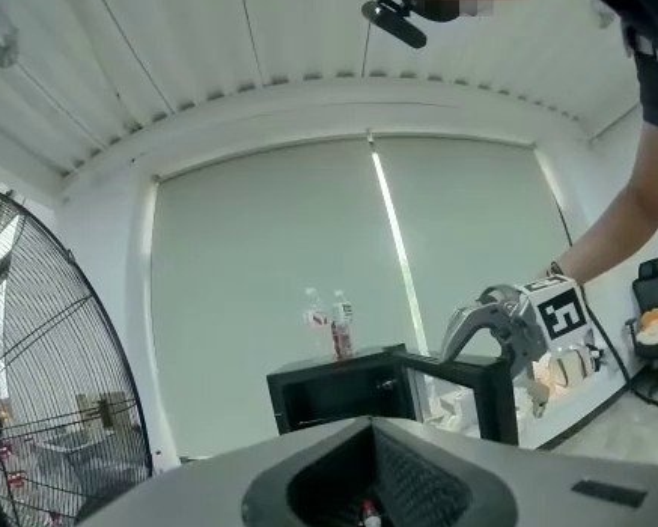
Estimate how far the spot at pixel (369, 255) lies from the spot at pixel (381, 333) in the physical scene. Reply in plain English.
About 0.50 m.
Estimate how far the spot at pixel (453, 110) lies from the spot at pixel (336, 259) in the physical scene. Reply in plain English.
About 1.64 m.
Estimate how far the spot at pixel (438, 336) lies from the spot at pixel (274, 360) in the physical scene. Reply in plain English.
About 1.03 m.
